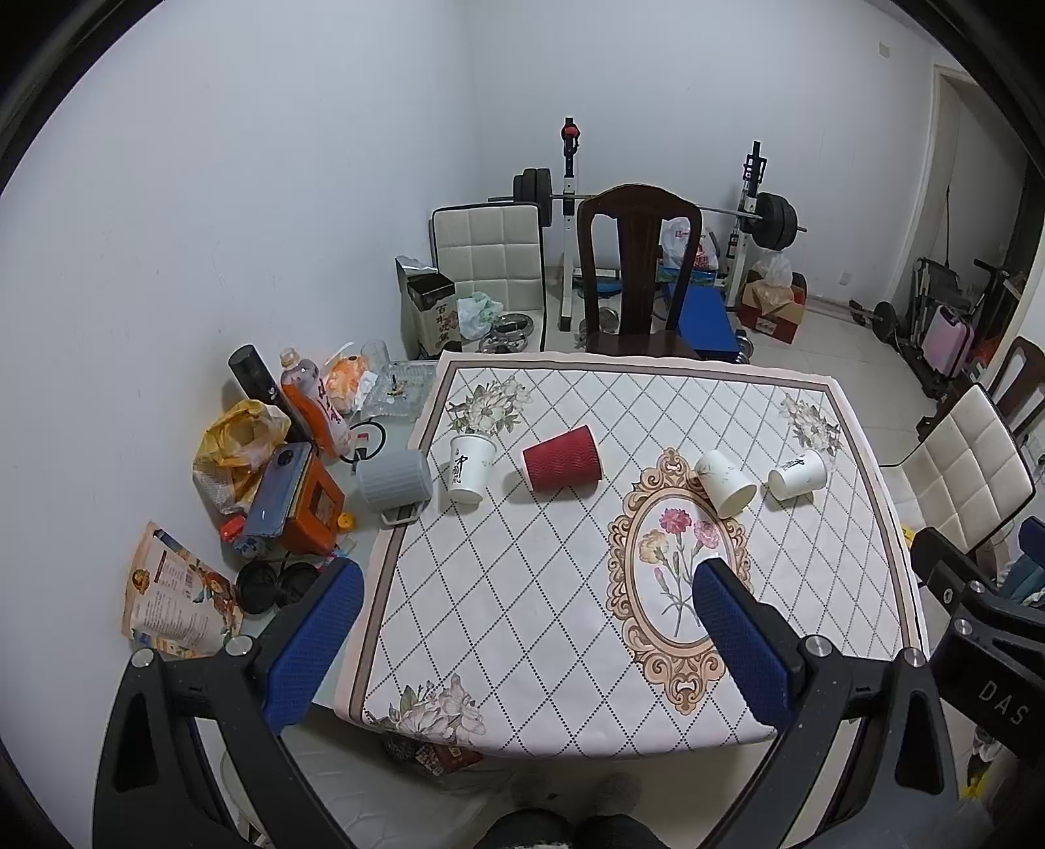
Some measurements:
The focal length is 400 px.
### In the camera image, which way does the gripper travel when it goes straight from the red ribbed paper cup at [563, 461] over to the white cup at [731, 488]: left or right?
Right

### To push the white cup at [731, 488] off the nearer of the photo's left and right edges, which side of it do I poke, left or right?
Left

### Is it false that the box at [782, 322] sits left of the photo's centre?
Yes

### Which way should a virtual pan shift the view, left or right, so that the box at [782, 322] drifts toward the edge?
Left

